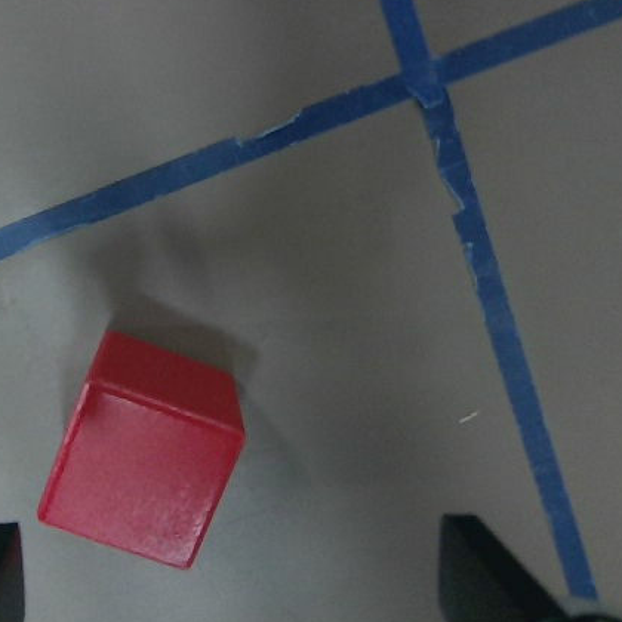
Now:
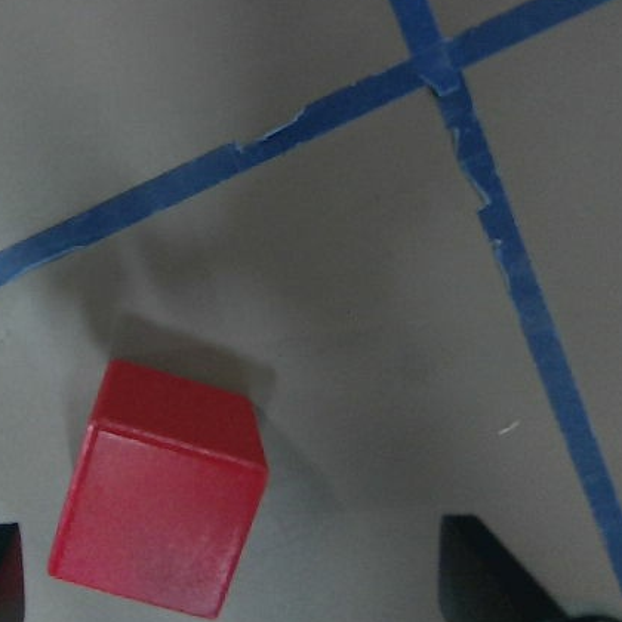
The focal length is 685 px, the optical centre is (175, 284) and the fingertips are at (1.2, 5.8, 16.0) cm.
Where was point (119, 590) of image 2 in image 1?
[101, 537]
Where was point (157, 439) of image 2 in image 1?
[147, 400]
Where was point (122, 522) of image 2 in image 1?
[108, 474]
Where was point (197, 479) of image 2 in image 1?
[180, 439]
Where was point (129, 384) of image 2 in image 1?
[123, 351]
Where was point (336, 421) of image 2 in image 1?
[311, 401]
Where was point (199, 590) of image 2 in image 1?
[175, 541]
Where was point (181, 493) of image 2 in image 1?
[165, 451]
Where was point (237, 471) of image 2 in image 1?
[217, 434]
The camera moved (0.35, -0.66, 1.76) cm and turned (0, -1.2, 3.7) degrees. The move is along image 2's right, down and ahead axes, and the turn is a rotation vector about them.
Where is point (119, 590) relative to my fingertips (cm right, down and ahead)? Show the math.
Match in image 1: (101, 537)
Lens distortion: small
Without the rotation = (101, 537) rotated by (0, 1.2, -3.7) degrees = (132, 540)
Parallax in y = 540 - 590 = -50 px
Pixels from centre = 540 - 284 = 256 px
Depth = (focal length × move down - pixels from centre × move ahead) / parallax = (685 × (-0.66) - 256 × 1.76) / (-50) = (-452.1 - 450.56) / (-50) = -902.66 / (-50) = 18.1 cm
Right of the camera = (x - centre x) × depth / focal length = (119 - 175) × 18.1 / 685 = -1.5 cm
Down from the camera = (y - centre y) × depth / focal length = (590 - 284) × 18.1 / 685 = 8.1 cm
From the fingertips = (right, down, depth) - fingertips = (-1.5, 8.1, 18.1) - (1.2, 5.8, 16.0) = (-2.7, 2.3, 2.1) cm
Would closing now pinch that exact spot? no
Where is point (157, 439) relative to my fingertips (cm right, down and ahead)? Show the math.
Match in image 1: (147, 400)
Lens distortion: small
Without the rotation = (147, 400) rotated by (0, 1.2, -3.7) degrees = (169, 401)
Parallax in y = 401 - 439 = -38 px
Pixels from centre = 401 - 284 = 117 px
Depth = (focal length × move down - pixels from centre × move ahead) / parallax = (685 × (-0.66) - 117 × 1.76) / (-38) = (-452.1 - 205.92) / (-38) = -658.02 / (-38) = 17.3 cm
Right of the camera = (x - centre x) × depth / focal length = (157 - 175) × 17.3 / 685 = -0.5 cm
Down from the camera = (y - centre y) × depth / focal length = (439 - 284) × 17.3 / 685 = 3.9 cm
From the fingertips = (right, down, depth) - fingertips = (-0.5, 3.9, 17.3) - (1.2, 5.8, 16.0) = (-1.7, -1.9, 1.3) cm
Would closing now pinch that exact spot? no
